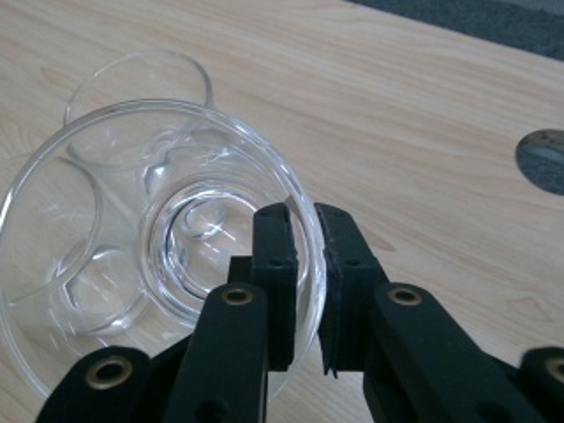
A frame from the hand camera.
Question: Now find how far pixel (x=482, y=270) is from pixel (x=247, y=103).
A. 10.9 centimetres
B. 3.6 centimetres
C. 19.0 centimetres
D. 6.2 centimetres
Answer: C. 19.0 centimetres

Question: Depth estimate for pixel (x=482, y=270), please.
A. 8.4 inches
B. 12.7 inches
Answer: A. 8.4 inches

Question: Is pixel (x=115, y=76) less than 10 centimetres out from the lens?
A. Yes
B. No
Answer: B. No

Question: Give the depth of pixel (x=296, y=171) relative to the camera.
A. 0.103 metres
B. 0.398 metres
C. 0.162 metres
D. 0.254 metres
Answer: D. 0.254 metres

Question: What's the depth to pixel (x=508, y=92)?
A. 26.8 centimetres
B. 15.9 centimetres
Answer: A. 26.8 centimetres

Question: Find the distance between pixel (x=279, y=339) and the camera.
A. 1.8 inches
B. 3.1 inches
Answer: B. 3.1 inches

